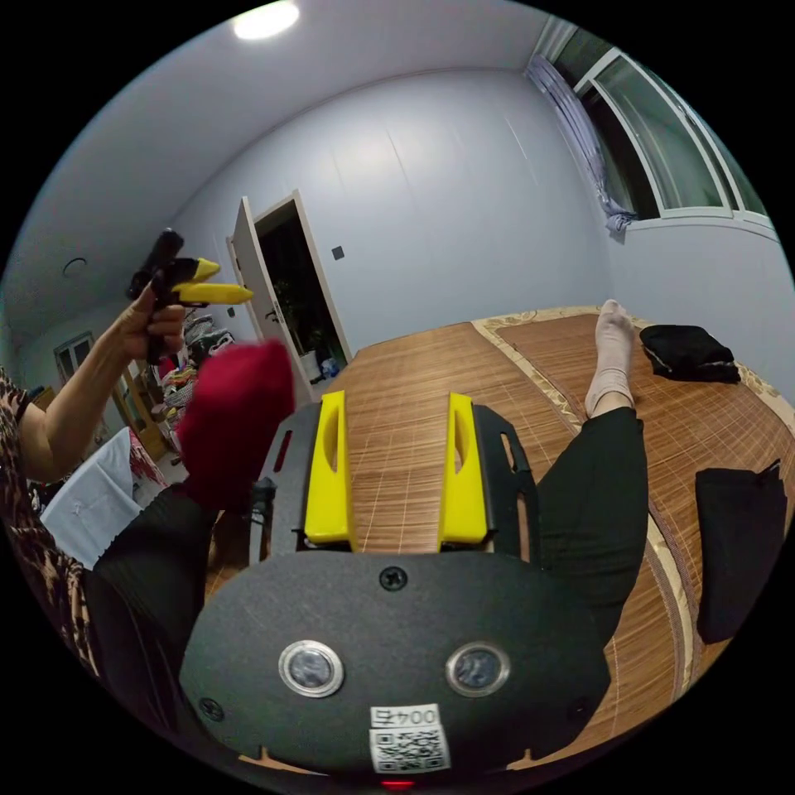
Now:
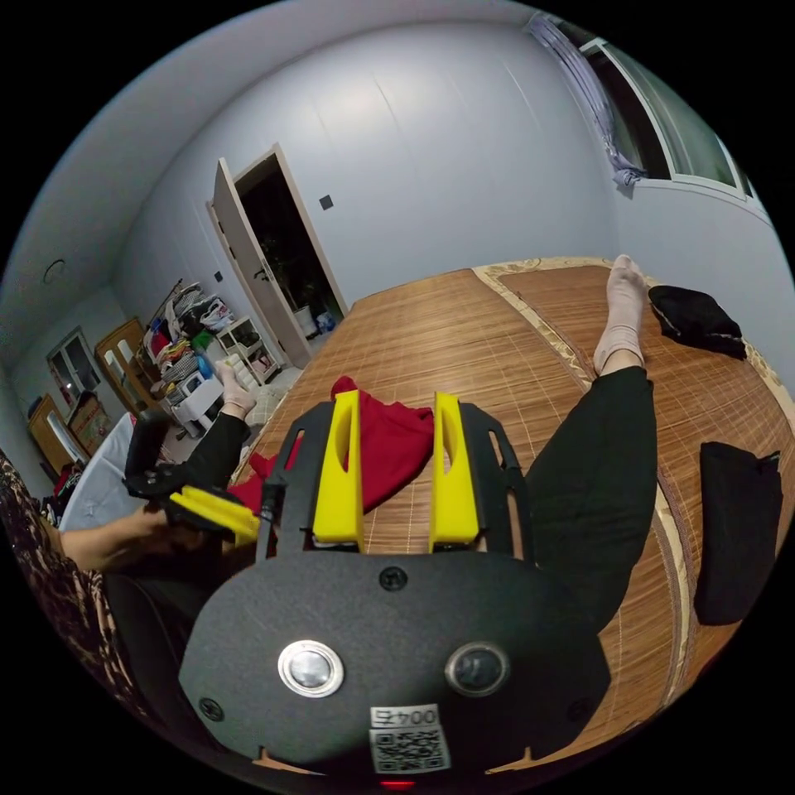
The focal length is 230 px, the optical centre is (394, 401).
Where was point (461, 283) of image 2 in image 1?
[460, 336]
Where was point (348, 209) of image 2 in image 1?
[358, 259]
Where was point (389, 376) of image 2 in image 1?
[387, 422]
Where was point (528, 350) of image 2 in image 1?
[521, 399]
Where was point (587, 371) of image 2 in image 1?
[578, 415]
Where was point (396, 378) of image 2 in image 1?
[393, 424]
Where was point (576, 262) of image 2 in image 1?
[571, 313]
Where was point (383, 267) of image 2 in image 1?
[388, 319]
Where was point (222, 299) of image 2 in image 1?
[232, 334]
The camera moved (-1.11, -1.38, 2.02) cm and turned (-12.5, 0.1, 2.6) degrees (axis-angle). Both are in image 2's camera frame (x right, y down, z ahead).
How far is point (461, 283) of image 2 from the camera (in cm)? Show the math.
Same point in image 1: (460, 336)
Lens distortion: too large to triangulate
Estimated depth ≈ 128.3 cm
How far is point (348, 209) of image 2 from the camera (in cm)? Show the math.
Same point in image 1: (358, 259)
Lens distortion: too large to triangulate
Estimated depth ≈ 179.9 cm
